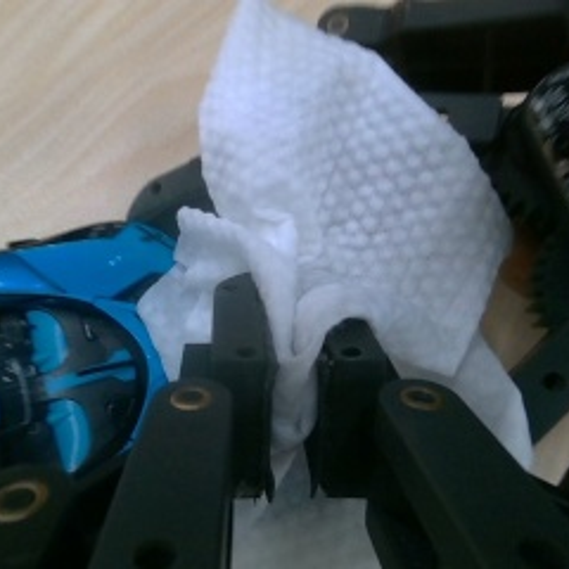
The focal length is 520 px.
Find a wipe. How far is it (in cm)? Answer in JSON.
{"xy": [361, 224], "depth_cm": 9.7}
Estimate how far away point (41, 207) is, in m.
0.141
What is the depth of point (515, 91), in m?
0.107
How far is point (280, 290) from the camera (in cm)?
9.1
